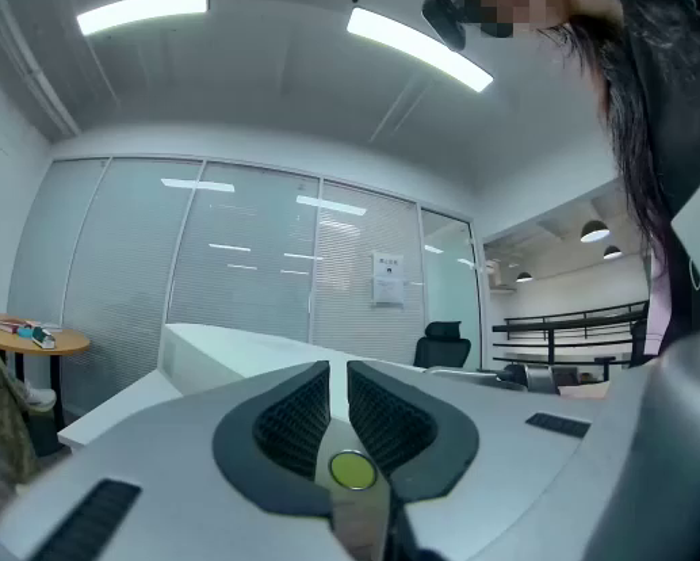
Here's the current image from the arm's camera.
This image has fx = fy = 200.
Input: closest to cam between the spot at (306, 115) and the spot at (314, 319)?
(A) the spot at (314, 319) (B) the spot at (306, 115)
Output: (A)
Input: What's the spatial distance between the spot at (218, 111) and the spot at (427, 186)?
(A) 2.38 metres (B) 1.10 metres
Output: (A)
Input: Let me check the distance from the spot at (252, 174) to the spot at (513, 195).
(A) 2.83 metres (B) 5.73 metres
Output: (A)
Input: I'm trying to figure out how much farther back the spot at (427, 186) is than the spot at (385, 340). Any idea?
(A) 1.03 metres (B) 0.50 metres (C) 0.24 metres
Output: (B)
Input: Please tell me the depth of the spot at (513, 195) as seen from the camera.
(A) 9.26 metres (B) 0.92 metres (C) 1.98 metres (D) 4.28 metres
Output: (C)
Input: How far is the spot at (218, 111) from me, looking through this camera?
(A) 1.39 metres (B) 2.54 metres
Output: (A)
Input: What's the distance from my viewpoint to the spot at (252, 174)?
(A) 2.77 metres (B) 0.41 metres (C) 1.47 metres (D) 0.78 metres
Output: (C)
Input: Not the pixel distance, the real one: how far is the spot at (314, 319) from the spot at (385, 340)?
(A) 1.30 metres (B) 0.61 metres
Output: (B)
